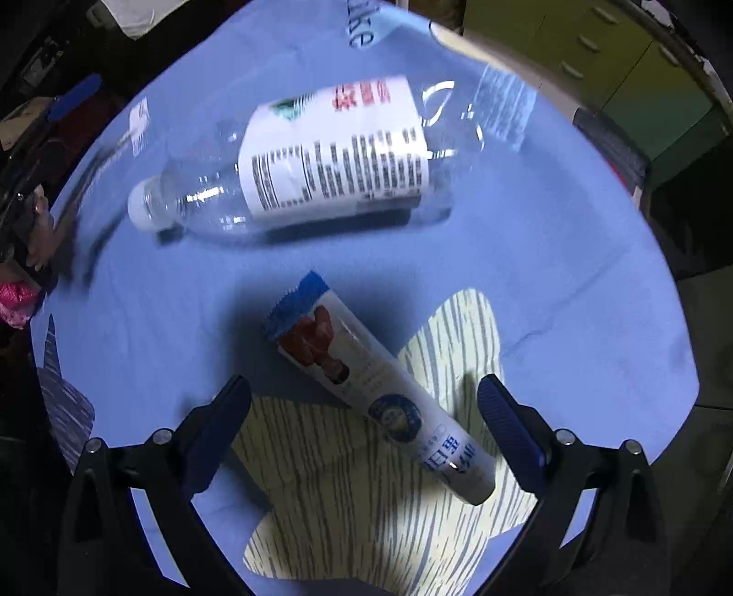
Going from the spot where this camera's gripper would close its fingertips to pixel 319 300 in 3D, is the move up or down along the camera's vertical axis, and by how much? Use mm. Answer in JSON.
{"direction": "up", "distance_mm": 37}

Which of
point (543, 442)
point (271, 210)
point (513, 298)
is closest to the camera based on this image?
point (543, 442)

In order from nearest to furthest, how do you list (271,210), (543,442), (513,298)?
(543,442) < (271,210) < (513,298)

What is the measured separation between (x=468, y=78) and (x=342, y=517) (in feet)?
0.868

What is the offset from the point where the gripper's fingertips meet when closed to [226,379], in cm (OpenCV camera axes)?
(-7.3, 0.5, 0.1)

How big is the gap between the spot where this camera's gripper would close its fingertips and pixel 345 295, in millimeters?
40

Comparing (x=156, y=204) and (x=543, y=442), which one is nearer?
(x=543, y=442)

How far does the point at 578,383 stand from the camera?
11.0 cm

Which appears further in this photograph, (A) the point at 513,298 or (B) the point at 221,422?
(A) the point at 513,298

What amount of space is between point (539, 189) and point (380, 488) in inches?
6.81

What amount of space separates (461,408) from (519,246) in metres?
0.083

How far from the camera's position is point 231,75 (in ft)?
0.539

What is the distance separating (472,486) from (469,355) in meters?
0.059

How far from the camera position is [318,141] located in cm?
8.1

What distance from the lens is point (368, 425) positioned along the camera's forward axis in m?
0.121

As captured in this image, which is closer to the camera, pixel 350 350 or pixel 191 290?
pixel 350 350

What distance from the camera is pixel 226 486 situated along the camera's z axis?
0.122 metres

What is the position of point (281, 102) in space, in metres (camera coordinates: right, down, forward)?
(-0.033, -0.081, 0.092)

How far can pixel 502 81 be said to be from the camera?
11.7 centimetres

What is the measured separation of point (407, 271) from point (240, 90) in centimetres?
19.3

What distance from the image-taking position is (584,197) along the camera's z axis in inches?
4.36

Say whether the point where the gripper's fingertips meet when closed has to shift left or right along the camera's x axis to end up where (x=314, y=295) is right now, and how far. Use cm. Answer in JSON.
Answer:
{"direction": "left", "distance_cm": 2.1}

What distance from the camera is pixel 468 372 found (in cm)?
12.0

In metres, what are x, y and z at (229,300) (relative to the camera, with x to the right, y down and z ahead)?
(-0.070, 0.000, 0.136)

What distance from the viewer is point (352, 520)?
4.51 inches

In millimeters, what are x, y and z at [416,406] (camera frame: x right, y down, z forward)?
(19, 39, 96)

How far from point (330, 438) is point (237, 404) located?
0.050 metres
